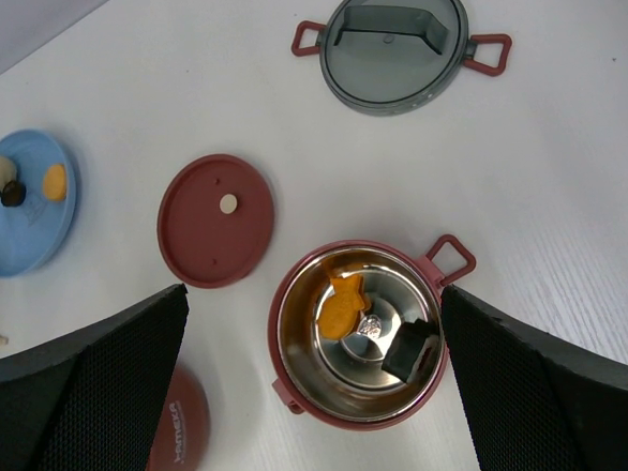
Operator: How far is pixel (373, 349) to pixel (506, 155) in m? Digits only.
Robot: 0.205
Operator: How far is pixel (315, 459) to pixel (289, 383) in m? Digits only.
Robot: 0.100
Operator: How far is pixel (551, 241) to pixel (468, 139) in m? Digits only.
Robot: 0.112
Operator: Pixel (551, 241) is less than 0.8 metres from camera, true? (yes/no)
Robot: Yes.
Operator: i need the depth for pixel (468, 139)
Measure in m. Digits only.
Robot: 0.373
Operator: What's the z-distance of pixel (289, 383) from the camera in m? Digits only.
Robot: 0.338
Operator: Looking at this photo, is pixel (196, 82) or pixel (373, 349) farther from where the picture was taken?
Robot: pixel (196, 82)
Operator: Checking: how far is pixel (506, 155) from my camera right now in m? Digits only.
Robot: 0.360
